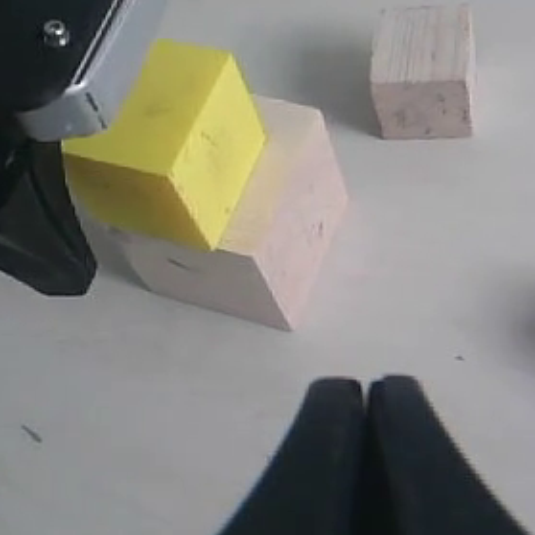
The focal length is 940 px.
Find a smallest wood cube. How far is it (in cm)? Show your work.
Pixel: (422, 69)
Edge pixels: (421, 8), (421, 137)
Span in pixels = 137 − 8 = 129 px
Actual span ≈ 6.7 cm
Distance = focal length × actual span / span in pixels = 940 × 6.7 / 129 = 48.8 cm
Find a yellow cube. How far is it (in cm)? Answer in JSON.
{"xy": [167, 173], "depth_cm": 35.0}
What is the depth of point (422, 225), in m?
0.477
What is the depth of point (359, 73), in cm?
53.9
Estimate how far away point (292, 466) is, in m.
0.093
